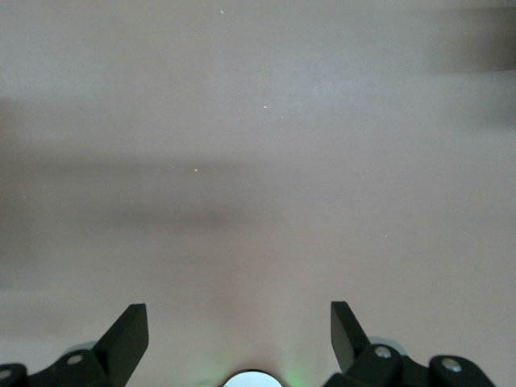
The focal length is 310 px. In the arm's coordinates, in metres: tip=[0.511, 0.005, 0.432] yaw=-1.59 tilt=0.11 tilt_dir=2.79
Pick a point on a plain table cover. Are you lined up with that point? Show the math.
Plain table cover: at (258, 161)
Where the gripper would land: (260, 175)
Offset right in the image ≈ -0.003 m
Offset up in the image ≈ 0.025 m
Image right, in the arm's axes = (cos(yaw), sin(yaw)) = (cos(-1.59), sin(-1.59)) = (-0.019, -1.000)
Image up, in the arm's axes = (-sin(yaw), cos(yaw)) = (1.000, -0.019)
Move = offset right × image right + offset up × image up = -0.003 × (-0.019, -1.000) + 0.025 × (1.000, -0.019) = (0.025, 0.003) m
Goal = tip + move = (0.511, 0.005) + (0.025, 0.003) = (0.536, 0.008) m
Length of the move = √(0.025² + 0.003²) = 0.025 m
Lined up (within 0.02 m)? 0.025 ≥ 0.02, so no
